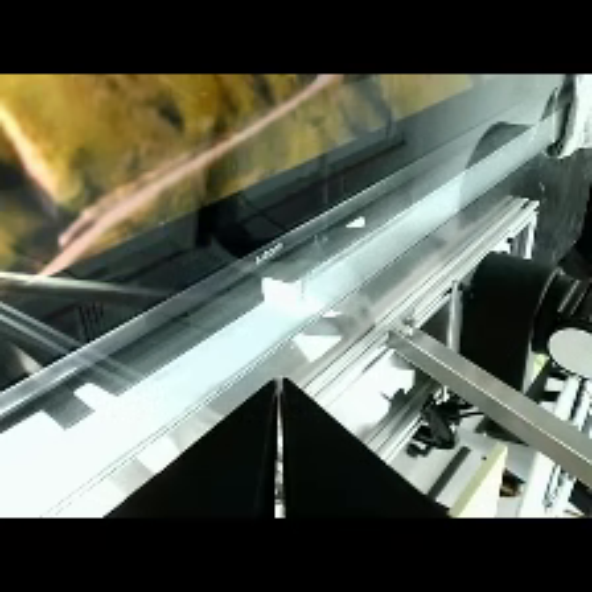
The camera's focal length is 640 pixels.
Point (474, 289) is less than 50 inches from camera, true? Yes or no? yes
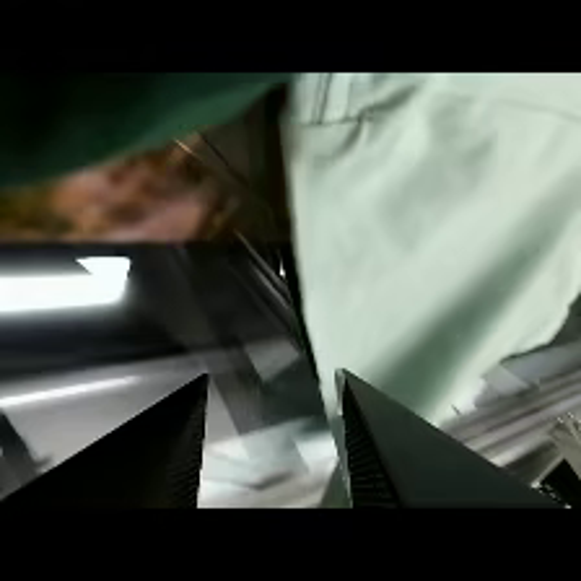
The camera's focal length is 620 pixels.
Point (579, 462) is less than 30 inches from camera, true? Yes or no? yes
